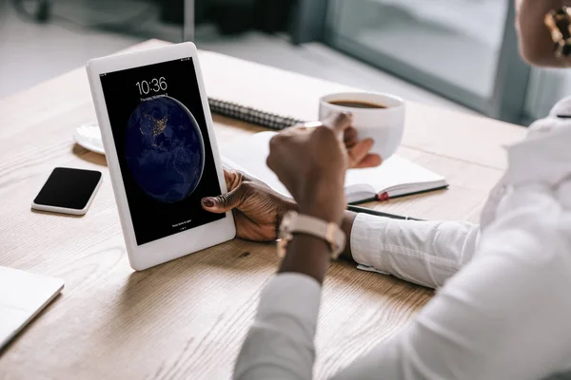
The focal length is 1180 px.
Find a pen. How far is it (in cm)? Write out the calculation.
Position in the image: (379, 213)
Edge pixels: (347, 207), (423, 220)
Size in the image = √((423 - 347)² + (220 - 207)²) = 77 px
Real size ≈ 8.3 cm
Distance = focal length × real size / size in the image = 1180 × 8.3 / 77 = 127.2 cm
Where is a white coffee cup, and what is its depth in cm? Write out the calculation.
Position in the image: (371, 118)
Edge pixels: (324, 96), (402, 134)
Size in the image = √((402 - 324)² + (134 - 96)²) = 87 px
Real size ≈ 8.7 cm
Distance = focal length × real size / size in the image = 1180 × 8.7 / 87 = 118.0 cm
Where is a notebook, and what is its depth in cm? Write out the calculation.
Position in the image: (355, 179)
Edge pixels: (224, 156), (446, 186)
Size in the image = √((446 - 224)² + (186 - 156)²) = 224 px
Real size ≈ 25.9 cm
Distance = focal length × real size / size in the image = 1180 × 25.9 / 224 = 136.4 cm
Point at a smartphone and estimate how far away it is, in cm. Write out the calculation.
Position in the image: (68, 191)
Edge pixels: (31, 205), (102, 177)
Size in the image = √((102 - 31)² + (205 - 177)²) = 76 px
Real size ≈ 8.3 cm
Distance = focal length × real size / size in the image = 1180 × 8.3 / 76 = 128.9 cm
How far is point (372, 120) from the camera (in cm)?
116.1
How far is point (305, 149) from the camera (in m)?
1.03
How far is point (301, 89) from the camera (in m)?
1.68
